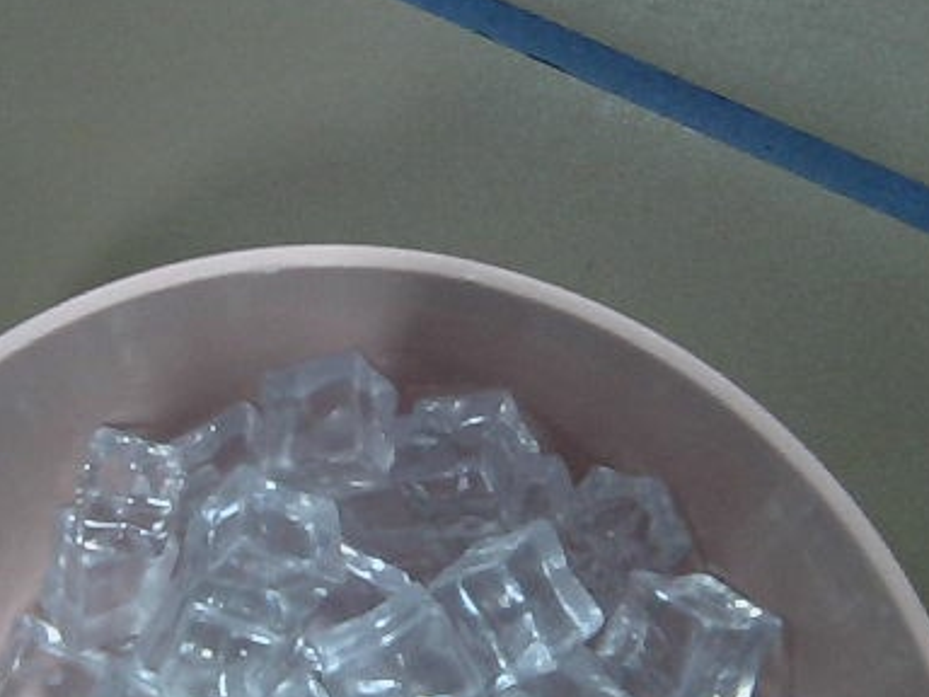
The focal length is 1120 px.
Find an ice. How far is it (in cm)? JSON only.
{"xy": [685, 642], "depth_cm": 21.1}
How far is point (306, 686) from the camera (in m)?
0.21
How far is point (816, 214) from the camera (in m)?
0.27
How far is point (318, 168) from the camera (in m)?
0.28
